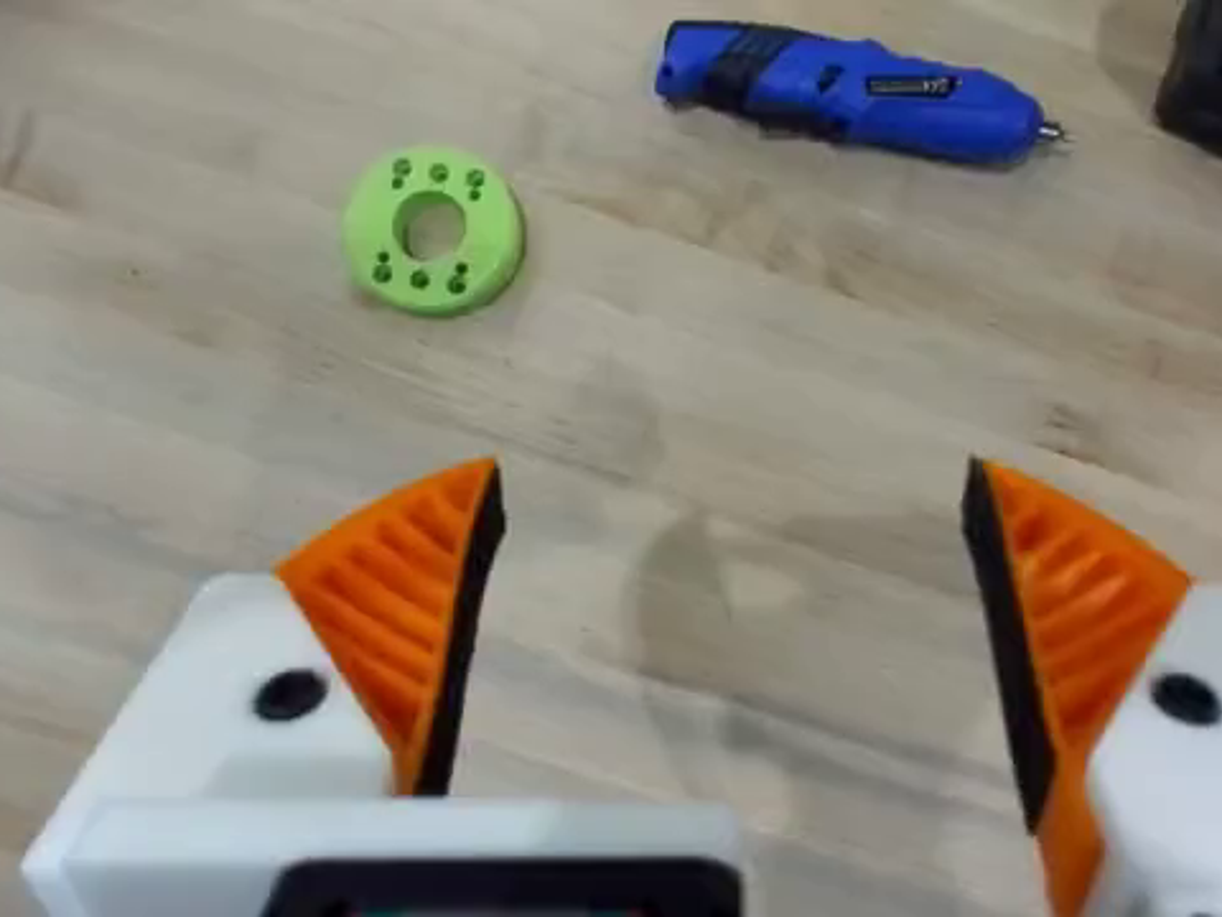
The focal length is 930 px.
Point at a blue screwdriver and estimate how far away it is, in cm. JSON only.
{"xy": [810, 85], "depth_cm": 48.2}
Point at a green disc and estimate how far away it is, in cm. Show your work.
Position in the image: (426, 177)
Edges: (344, 231), (523, 231)
Size in pixels = 523 − 344 = 179 px
Actual size ≈ 9.2 cm
Distance = focal length × actual size / size in pixels = 930 × 9.2 / 179 = 47.8 cm
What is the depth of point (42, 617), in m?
0.48
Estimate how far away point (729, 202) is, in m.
0.52
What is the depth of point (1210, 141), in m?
0.53
